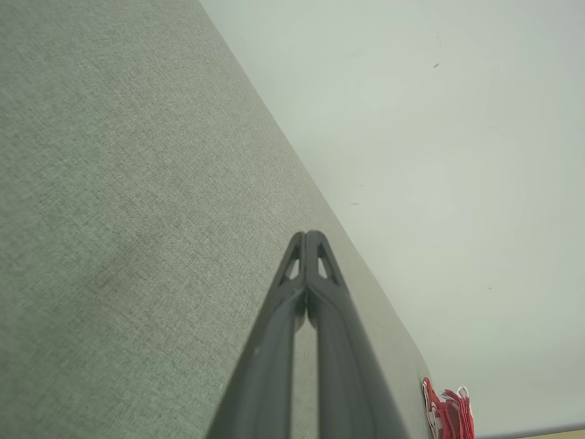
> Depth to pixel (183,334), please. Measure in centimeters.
It's roughly 17.5cm from the lens.
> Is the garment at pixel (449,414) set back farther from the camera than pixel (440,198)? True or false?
False.
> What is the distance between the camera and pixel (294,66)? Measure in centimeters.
Roughly 53.4cm.
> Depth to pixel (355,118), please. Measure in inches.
It's about 22.2in away.
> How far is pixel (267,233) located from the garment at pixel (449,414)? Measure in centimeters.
48.9cm
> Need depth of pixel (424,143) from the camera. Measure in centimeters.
Approximately 57.1cm.
